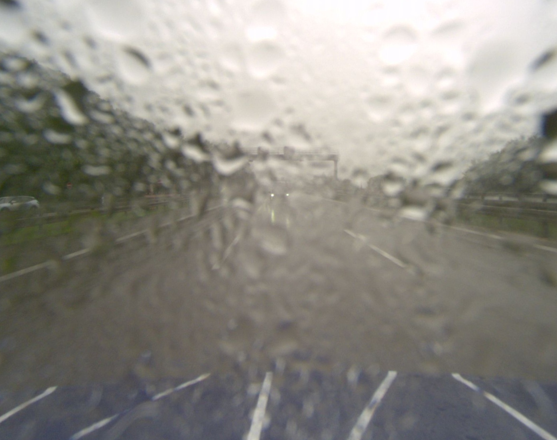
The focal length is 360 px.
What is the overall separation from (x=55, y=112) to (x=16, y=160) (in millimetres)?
12753

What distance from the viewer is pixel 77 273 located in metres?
7.54

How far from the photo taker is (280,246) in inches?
387

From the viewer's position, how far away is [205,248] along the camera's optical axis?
10111 millimetres

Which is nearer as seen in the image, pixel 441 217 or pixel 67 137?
pixel 441 217

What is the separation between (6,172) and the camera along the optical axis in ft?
235

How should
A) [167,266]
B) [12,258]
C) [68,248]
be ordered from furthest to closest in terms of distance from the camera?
[68,248]
[12,258]
[167,266]

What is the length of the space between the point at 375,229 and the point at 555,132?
2183 inches

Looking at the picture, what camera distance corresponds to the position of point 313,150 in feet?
171

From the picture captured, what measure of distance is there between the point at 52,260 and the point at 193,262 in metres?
3.80

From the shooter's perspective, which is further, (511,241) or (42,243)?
(42,243)

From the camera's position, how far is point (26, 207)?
2695 cm

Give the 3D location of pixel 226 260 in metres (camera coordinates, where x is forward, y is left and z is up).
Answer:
(8.49, 1.23, -0.91)

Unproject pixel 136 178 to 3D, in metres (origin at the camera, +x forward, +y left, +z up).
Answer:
(59.61, 23.86, 7.07)

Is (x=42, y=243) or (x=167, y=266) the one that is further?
(x=42, y=243)

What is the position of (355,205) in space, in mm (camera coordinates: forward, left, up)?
(27633, -5783, 1136)

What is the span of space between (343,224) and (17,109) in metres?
81.2

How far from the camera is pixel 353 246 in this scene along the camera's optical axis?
9.94m

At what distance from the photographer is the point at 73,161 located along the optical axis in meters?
50.4

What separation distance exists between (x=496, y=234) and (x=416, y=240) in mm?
3196

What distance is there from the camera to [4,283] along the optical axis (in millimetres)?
6856

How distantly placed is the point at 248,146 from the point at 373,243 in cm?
4285

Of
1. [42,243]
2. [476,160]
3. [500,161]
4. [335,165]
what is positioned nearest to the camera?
[42,243]
